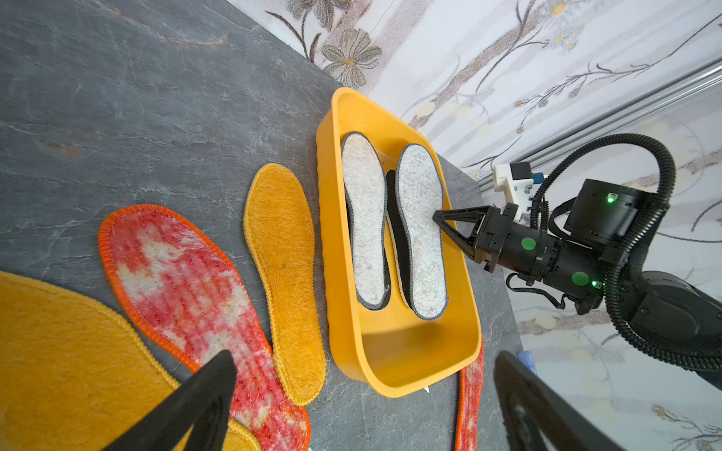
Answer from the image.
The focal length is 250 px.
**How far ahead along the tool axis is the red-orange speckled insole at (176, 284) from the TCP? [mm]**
about 94 mm

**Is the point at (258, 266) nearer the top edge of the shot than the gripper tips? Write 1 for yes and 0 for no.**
1

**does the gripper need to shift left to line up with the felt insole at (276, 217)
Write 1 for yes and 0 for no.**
1

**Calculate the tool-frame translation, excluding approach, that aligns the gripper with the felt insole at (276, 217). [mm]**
left 99 mm, then down 32 mm

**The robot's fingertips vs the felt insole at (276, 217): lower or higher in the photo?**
lower

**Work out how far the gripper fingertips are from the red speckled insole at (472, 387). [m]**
about 0.43 m

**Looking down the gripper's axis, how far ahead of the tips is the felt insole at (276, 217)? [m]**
about 0.19 m

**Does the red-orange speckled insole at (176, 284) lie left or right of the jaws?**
left

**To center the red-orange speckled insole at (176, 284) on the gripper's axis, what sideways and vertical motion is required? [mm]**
left 150 mm, then down 42 mm

